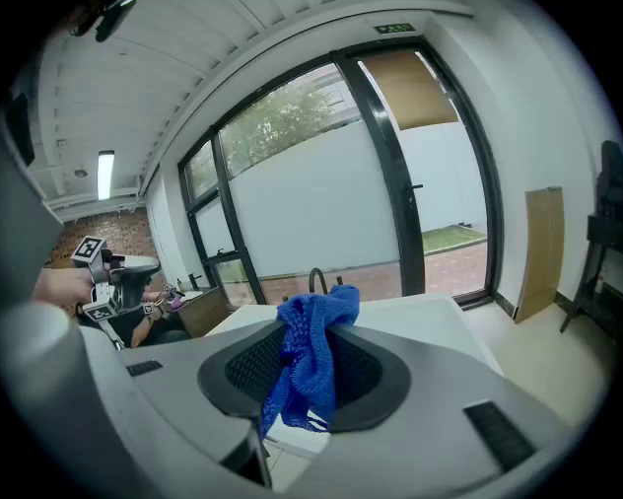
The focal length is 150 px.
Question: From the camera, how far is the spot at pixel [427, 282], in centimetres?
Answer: 108.6 cm.

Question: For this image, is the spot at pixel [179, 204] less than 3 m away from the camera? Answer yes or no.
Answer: Yes.

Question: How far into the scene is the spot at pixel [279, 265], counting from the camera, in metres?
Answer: 1.499 m.

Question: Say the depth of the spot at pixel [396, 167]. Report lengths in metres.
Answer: 0.908 m.

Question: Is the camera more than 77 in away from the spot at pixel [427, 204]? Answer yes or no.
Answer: No.

